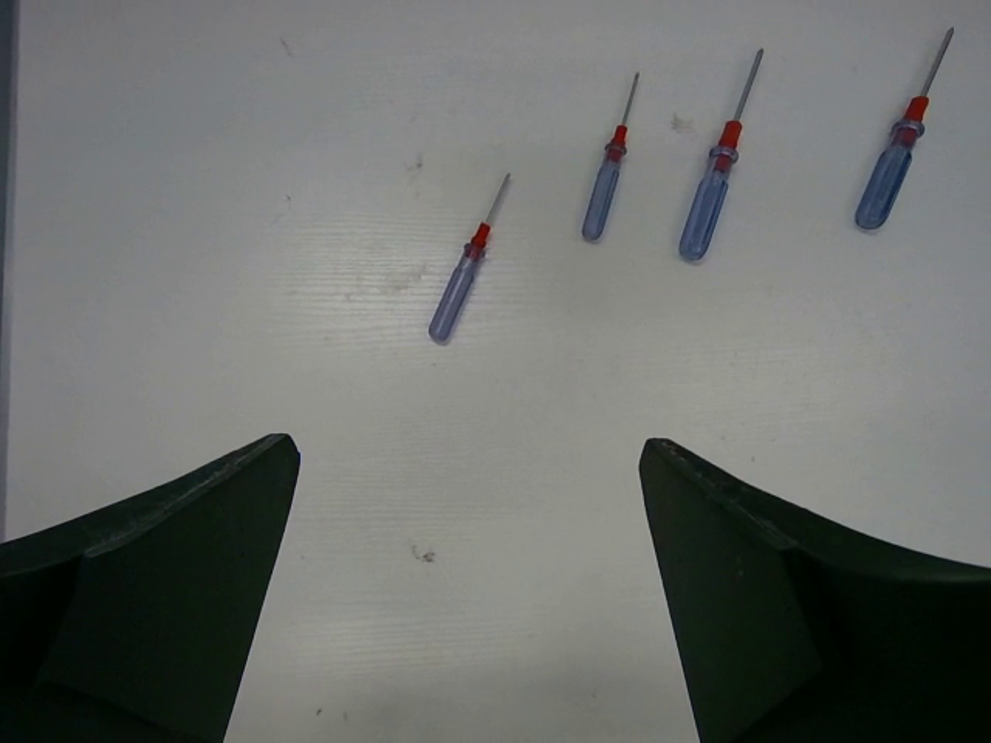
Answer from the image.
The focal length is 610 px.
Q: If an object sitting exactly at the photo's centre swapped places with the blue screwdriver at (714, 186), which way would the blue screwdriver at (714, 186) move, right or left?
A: left
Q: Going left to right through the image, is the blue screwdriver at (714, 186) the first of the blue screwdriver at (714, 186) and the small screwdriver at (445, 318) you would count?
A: no
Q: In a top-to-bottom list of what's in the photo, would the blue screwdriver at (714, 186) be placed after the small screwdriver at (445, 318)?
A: no
